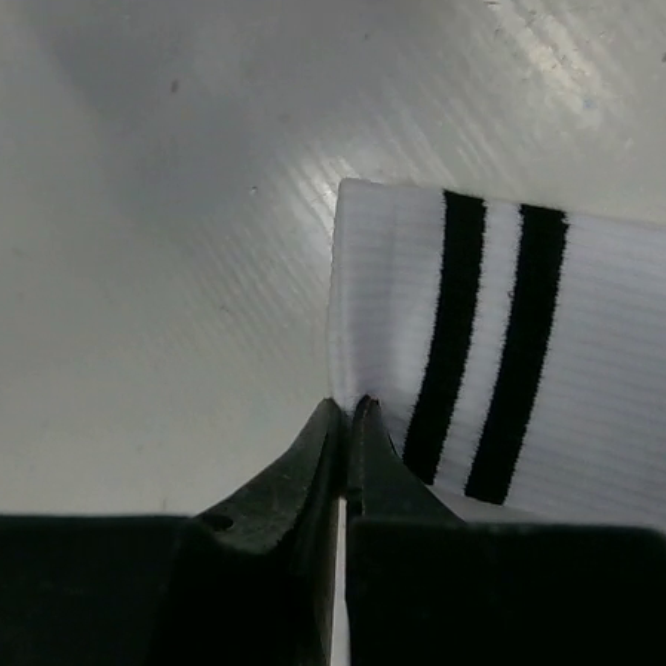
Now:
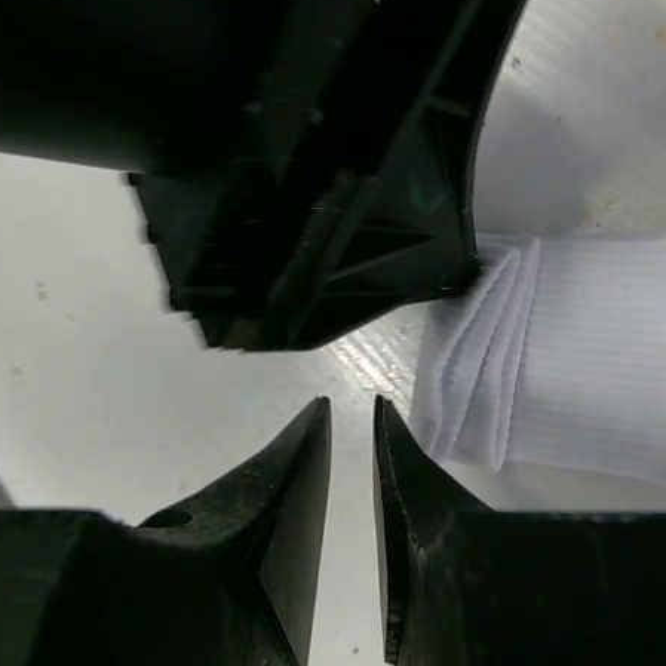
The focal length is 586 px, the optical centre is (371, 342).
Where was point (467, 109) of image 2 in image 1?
moved
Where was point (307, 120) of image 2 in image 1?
moved
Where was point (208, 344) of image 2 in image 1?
moved
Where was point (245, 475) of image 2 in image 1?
on the gripper
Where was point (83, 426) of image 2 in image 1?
[41, 397]
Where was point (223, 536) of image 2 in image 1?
on the gripper
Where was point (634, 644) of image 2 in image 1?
on the gripper
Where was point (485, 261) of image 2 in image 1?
moved
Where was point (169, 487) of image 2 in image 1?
[154, 498]
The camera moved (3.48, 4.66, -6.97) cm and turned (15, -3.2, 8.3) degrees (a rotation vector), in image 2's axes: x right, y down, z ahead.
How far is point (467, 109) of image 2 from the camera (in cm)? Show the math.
In image 1: it moved, so can't triangulate
Depth ≈ 10.7 cm
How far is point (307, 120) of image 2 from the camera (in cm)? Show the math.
In image 1: it moved, so can't triangulate
Depth ≈ 9.2 cm
